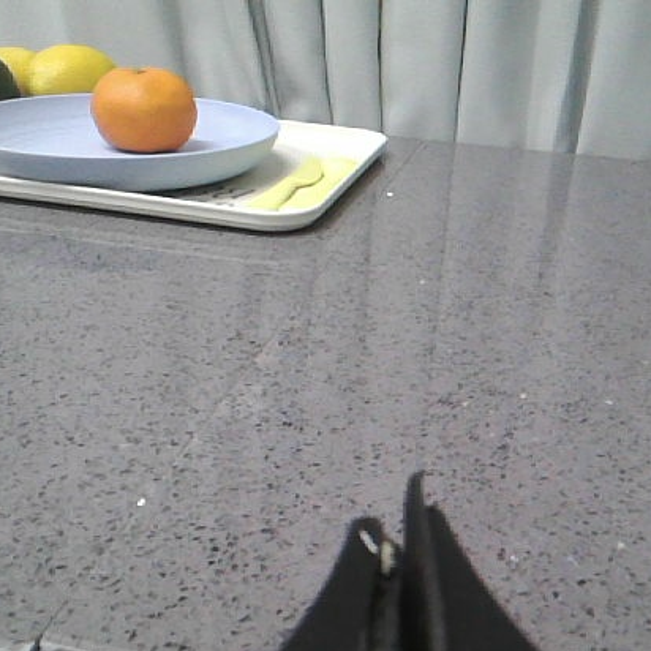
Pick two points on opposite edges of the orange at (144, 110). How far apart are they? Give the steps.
Physical span ~ 7.3 cm
Opposite edges: (92, 110), (196, 110)
Span in the image = 196 - 92 = 104 px
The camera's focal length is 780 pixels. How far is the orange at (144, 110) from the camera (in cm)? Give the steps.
Depth = focal length * physical span / span in the image = 780 * 7.3 / 104 = 54.8 cm
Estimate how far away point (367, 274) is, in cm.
42.5
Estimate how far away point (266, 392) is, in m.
0.306
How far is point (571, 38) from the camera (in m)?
0.682
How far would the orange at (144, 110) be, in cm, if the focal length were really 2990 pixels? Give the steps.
Depth = focal length * physical span / span in the image = 2990 * 7.3 / 104 = 209.9 cm
